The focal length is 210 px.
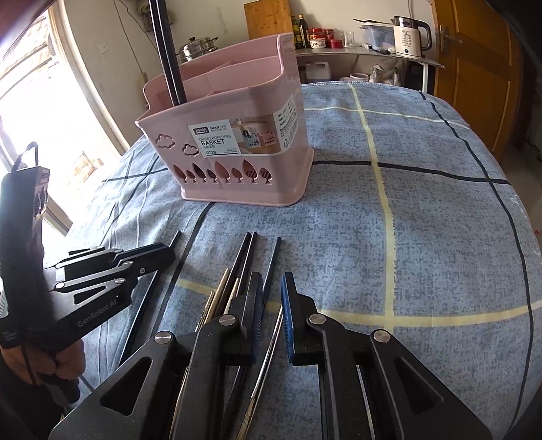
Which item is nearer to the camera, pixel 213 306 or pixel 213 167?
pixel 213 306

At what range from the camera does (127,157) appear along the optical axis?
0.385 meters

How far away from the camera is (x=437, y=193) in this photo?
0.149 m

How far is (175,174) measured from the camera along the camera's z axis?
203mm

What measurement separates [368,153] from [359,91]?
0.765 feet

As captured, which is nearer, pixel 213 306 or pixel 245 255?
pixel 213 306

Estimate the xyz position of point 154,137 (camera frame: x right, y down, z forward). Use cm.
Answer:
(-10.8, -8.4, 16.2)

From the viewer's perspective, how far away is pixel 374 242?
141mm

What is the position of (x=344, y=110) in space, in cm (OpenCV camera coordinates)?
(11.9, -18.7, 27.9)

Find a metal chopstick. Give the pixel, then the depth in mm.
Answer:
(268,352), 114 mm

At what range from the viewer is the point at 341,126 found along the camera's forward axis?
0.247 m

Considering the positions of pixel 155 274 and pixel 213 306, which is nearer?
pixel 213 306

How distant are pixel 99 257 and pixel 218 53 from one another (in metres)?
0.231

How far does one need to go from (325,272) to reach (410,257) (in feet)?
0.216

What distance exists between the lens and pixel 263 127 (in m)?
0.129

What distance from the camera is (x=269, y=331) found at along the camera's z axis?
122 mm

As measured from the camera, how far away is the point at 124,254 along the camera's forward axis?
147mm

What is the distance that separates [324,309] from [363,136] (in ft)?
0.688
